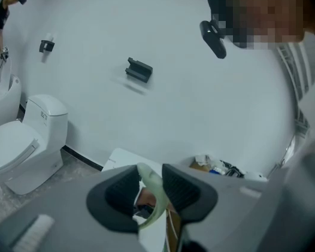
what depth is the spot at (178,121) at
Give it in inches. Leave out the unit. 28
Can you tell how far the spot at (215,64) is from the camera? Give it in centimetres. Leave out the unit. 58
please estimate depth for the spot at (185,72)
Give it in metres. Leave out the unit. 0.59
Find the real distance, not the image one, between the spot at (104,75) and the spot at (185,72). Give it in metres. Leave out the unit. 0.62
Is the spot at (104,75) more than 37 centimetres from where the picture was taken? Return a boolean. true
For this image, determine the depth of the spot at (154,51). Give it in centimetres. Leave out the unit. 54
